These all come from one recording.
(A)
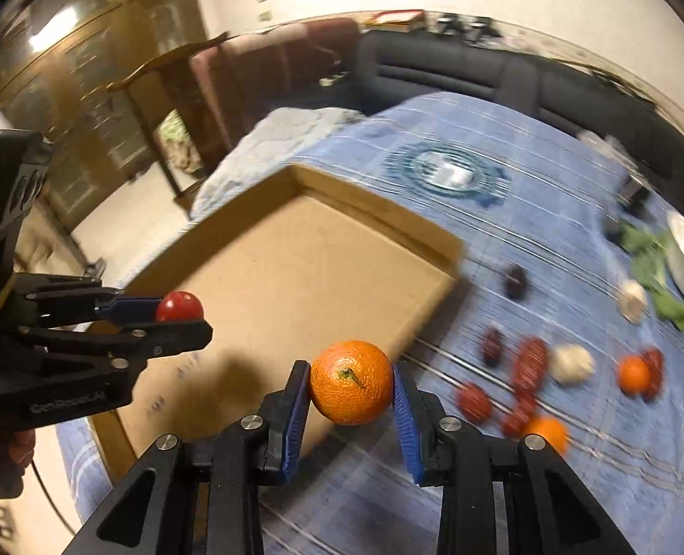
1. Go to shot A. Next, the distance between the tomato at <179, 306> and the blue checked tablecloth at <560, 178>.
about 45.9 cm
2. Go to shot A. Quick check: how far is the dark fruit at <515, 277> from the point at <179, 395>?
about 27.4 cm
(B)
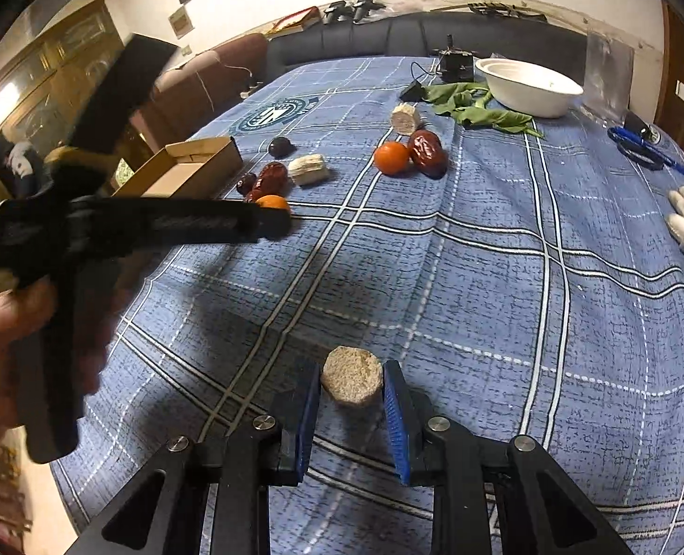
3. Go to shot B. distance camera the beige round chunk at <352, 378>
about 11.2 cm
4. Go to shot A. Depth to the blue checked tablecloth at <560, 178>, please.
about 30.1 cm
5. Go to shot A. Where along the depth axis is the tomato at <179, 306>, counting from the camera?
about 15.6 cm
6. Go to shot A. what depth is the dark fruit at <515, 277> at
about 19.6 cm
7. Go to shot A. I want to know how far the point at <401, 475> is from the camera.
about 14.0 cm
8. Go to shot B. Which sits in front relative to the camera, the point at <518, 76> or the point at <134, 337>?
the point at <134, 337>
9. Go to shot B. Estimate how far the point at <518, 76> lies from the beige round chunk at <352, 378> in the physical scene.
about 44.8 cm
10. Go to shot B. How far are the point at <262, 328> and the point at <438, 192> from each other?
about 15.7 cm
